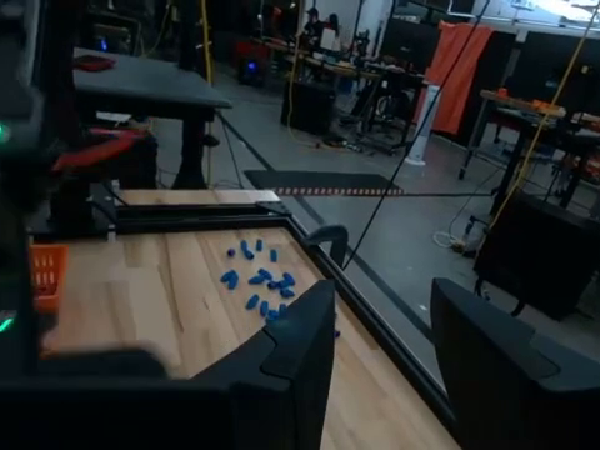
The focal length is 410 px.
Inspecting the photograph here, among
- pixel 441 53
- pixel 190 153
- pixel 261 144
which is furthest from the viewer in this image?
pixel 441 53

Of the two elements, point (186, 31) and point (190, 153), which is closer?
point (186, 31)

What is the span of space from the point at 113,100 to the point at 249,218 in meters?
0.509

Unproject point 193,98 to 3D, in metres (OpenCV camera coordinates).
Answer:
(-0.273, -0.328, 1.085)

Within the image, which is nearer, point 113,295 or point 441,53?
point 113,295

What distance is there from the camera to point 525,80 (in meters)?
2.703

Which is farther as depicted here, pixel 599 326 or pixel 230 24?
pixel 230 24

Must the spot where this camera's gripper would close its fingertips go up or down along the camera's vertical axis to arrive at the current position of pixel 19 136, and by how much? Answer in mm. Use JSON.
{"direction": "up", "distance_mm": 70}

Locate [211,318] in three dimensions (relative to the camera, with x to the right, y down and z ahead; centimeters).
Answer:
(-11.5, 12.3, 55.2)

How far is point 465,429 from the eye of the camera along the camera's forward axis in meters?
0.079

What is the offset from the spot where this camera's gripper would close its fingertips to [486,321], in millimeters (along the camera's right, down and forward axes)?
(15, 0, -32)

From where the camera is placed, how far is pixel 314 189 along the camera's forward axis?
3.367 metres

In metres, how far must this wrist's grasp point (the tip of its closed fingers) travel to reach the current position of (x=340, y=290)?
0.543

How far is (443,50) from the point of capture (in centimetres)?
452.8

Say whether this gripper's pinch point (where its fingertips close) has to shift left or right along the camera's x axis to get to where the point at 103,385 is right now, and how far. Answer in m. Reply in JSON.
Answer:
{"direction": "left", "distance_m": 0.039}

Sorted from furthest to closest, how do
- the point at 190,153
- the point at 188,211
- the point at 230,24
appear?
the point at 230,24
the point at 190,153
the point at 188,211

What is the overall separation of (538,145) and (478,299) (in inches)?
125.58

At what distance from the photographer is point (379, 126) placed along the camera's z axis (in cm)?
513.0

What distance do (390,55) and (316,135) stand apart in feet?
4.018

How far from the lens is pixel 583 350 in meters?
1.930

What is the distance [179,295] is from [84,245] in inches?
7.36

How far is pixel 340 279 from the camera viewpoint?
0.657 m

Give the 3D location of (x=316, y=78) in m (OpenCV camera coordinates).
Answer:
(0.222, -1.854, 5.145)

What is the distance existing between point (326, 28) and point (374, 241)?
3.434 meters

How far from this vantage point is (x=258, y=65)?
19.694ft

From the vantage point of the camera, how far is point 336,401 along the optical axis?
457 millimetres
